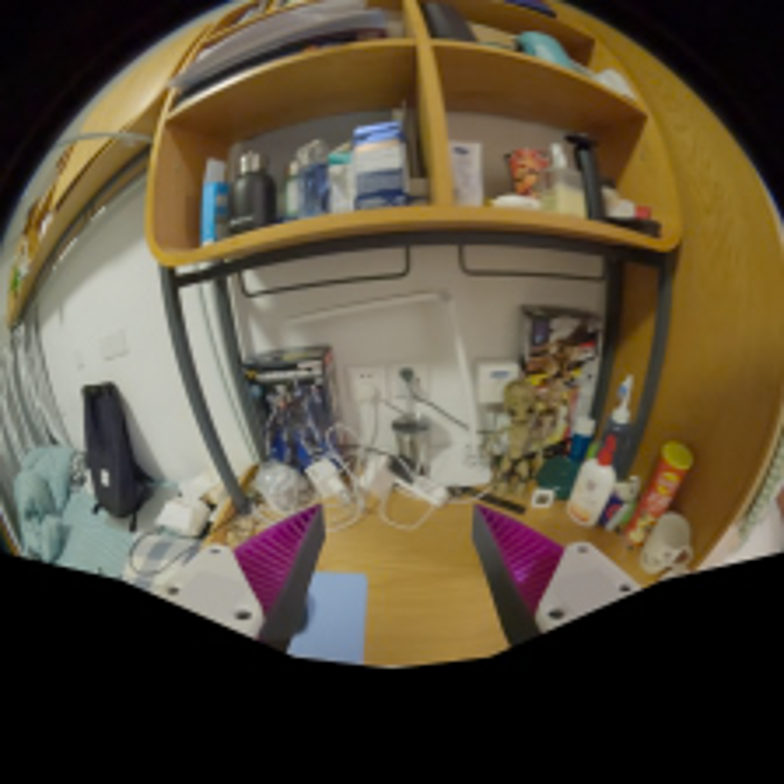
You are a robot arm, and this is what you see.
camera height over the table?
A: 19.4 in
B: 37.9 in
A
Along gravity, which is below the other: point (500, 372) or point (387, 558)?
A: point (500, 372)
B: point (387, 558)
B
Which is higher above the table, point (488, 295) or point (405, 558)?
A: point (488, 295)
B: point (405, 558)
A
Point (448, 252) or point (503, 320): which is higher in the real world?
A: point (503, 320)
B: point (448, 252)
B
